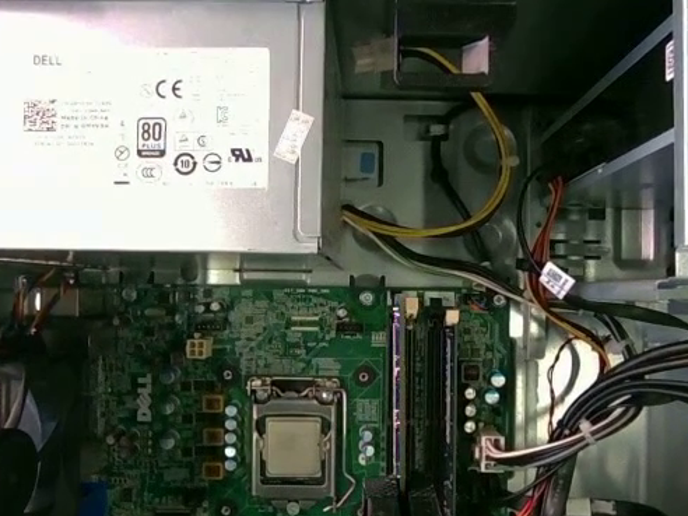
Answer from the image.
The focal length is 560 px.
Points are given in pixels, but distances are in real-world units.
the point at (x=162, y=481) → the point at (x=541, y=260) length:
0.234 meters.
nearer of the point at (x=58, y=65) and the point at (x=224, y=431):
The point at (x=58, y=65).
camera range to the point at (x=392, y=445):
0.295 meters.
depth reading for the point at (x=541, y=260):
0.269 meters.
